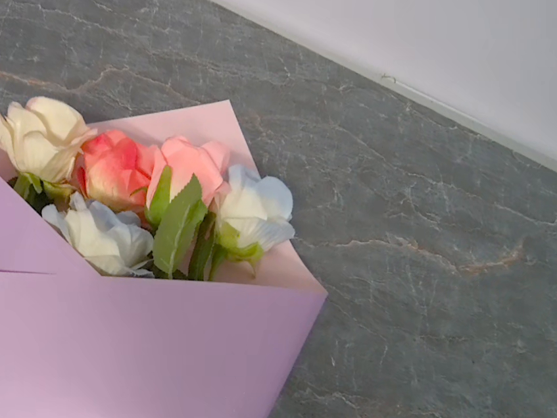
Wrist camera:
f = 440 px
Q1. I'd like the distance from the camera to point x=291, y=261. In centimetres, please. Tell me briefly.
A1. From the lens, point x=291, y=261 is about 36.6 centimetres away.

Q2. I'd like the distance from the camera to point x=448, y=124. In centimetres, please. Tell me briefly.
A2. From the lens, point x=448, y=124 is about 51.0 centimetres away.

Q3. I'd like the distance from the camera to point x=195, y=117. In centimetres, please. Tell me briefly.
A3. From the lens, point x=195, y=117 is about 39.8 centimetres away.

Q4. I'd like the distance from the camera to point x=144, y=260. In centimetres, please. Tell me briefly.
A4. From the lens, point x=144, y=260 is about 25.8 centimetres away.

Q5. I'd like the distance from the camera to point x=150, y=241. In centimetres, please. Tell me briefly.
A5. From the lens, point x=150, y=241 is about 25.8 centimetres away.

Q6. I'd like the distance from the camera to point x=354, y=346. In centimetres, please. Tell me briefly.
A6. From the lens, point x=354, y=346 is about 35.7 centimetres away.

